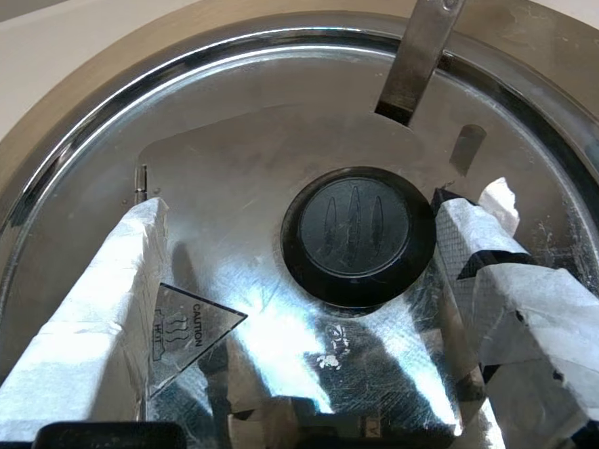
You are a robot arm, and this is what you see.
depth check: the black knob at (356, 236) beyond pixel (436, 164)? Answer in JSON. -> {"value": false}
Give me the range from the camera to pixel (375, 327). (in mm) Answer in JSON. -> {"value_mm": 93}
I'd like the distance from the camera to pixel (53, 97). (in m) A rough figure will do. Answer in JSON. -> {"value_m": 0.19}
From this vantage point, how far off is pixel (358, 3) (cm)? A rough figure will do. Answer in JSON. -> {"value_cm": 18}
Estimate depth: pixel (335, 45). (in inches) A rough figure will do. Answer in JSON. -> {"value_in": 7}
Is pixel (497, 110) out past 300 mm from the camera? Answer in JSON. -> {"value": false}
